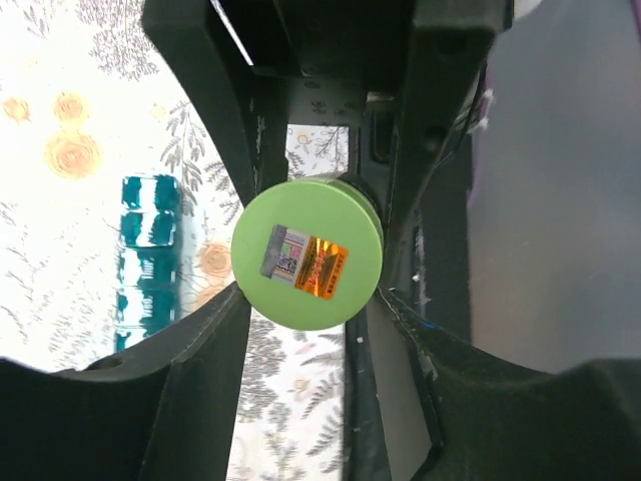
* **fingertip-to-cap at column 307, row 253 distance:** 1.2 in
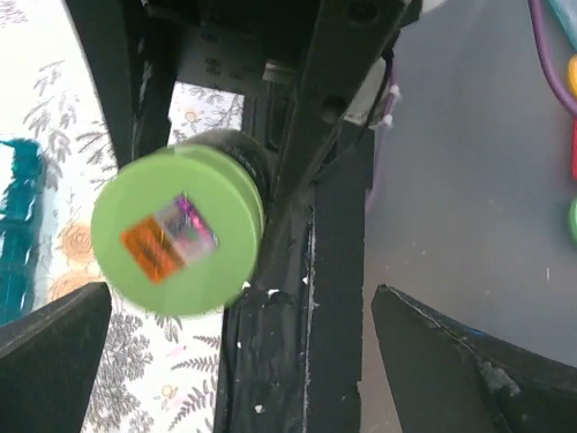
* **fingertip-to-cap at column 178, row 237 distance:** 1.3 in
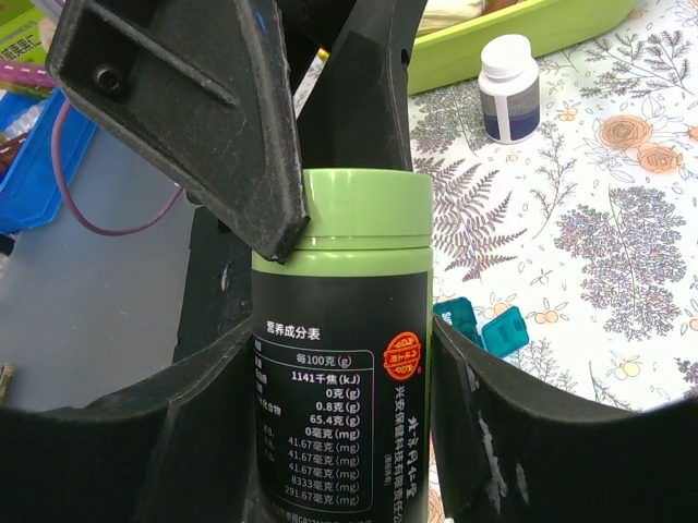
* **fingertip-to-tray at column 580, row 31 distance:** 17.1 in
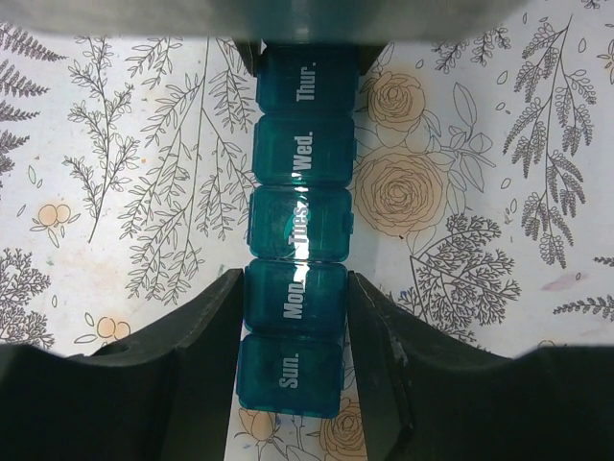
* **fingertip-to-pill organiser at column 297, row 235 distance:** 0.7 in
